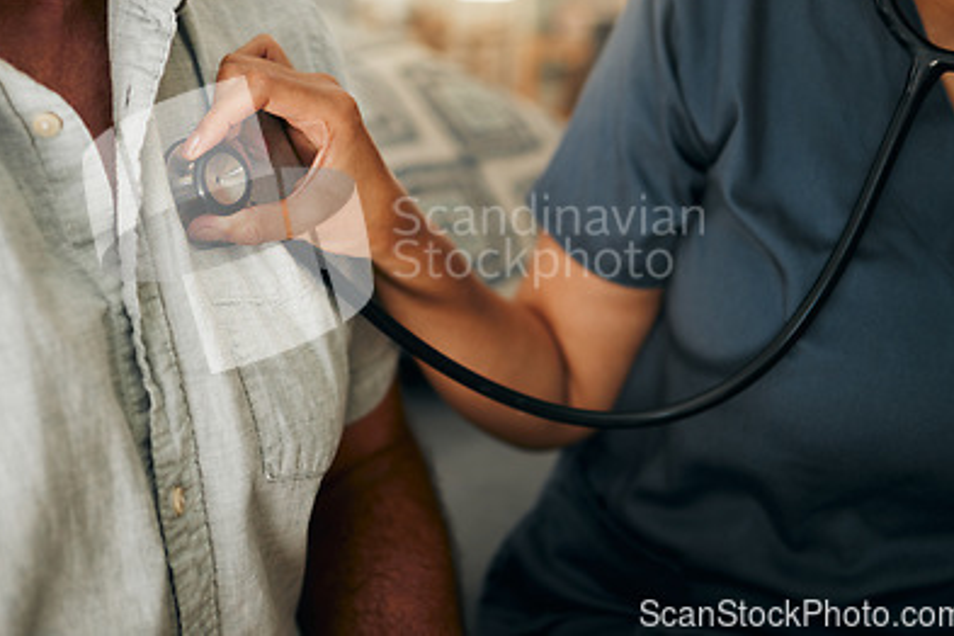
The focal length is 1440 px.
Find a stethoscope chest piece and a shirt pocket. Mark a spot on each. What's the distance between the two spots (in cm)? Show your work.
Stethoscope chest piece: at (209, 180), depth ≈ 79.3 cm
Shirt pocket: at (282, 358), depth ≈ 86.7 cm
Offset in the image plane ≈ 11.1 cm
Depth offset = 86.7 − 79.3 = 7.4 cm
Straight-line distance = √(offset in the image plane² + depth offset²) = √(11.1² + 7.4²) = 13.3 cm
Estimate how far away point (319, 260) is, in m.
0.879
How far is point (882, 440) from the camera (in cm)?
91.9
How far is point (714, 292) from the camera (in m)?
0.976
